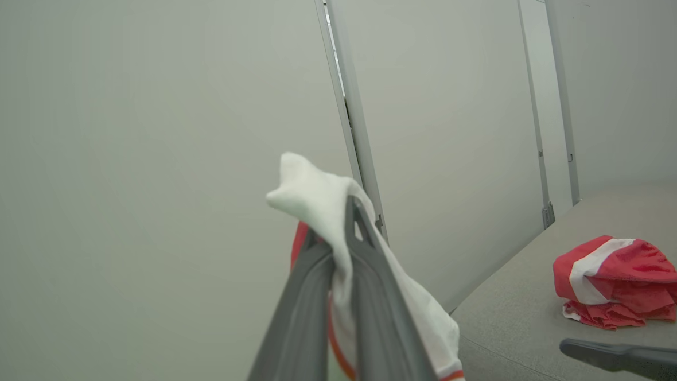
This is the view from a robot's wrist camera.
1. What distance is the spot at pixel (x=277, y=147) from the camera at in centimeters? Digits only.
62.9
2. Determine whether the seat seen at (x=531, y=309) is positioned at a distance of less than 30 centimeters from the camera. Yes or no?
no
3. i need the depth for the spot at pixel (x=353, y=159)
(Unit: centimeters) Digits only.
74.3
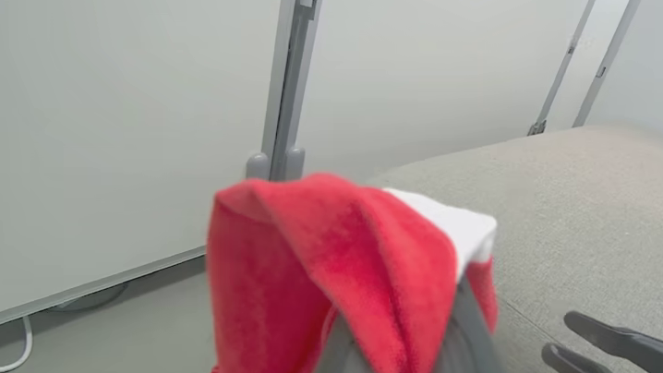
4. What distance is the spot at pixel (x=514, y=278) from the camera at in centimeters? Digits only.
42.2
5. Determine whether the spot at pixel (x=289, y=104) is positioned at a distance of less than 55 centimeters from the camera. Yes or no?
no
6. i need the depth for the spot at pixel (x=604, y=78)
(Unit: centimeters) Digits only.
124.5
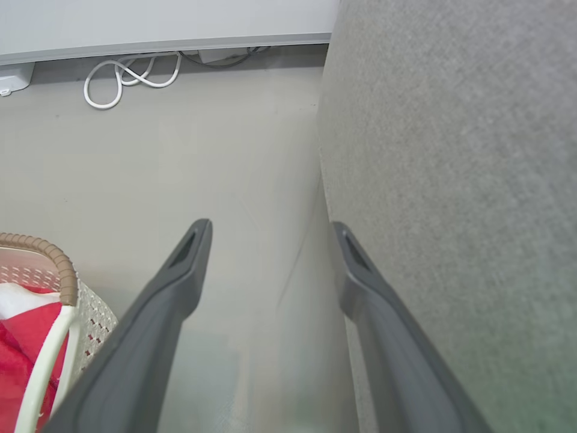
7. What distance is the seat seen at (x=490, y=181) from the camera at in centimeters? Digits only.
9.8
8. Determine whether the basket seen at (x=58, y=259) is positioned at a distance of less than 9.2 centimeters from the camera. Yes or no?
no
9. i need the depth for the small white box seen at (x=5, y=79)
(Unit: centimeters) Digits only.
55.2
